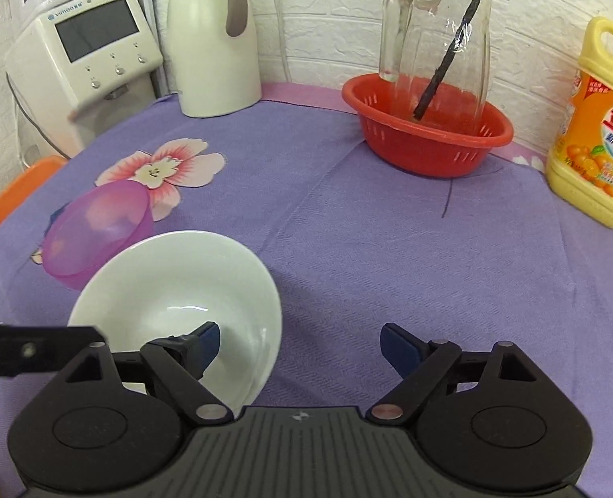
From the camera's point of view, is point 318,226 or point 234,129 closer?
point 318,226

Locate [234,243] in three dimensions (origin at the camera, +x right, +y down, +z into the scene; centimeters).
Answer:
(-3.6, -0.3, 14.8)

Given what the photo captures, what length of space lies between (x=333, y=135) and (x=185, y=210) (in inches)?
7.27

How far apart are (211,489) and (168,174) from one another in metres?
0.303

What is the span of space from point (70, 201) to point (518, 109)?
581mm

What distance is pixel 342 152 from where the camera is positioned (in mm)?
299

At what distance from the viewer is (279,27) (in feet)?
1.201

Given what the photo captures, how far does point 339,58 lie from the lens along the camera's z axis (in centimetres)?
37.5

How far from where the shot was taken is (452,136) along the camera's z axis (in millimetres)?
206

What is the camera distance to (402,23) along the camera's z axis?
0.184m

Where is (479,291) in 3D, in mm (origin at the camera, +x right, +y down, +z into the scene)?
(121, 29, 183)

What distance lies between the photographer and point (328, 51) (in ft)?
1.218

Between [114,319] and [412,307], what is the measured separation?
17.8cm

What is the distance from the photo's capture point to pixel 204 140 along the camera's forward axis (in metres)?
0.328

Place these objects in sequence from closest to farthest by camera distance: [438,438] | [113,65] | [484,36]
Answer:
[438,438] → [484,36] → [113,65]

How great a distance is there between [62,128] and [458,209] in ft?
2.201

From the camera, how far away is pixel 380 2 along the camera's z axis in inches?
11.23

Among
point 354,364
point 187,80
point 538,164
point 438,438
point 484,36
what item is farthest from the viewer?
point 187,80

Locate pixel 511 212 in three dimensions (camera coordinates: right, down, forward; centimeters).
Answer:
(19.7, -3.5, 23.6)

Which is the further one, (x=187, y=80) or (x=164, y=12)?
(x=164, y=12)

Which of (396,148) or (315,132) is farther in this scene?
(315,132)

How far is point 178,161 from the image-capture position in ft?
0.981

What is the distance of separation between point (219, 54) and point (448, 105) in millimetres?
286
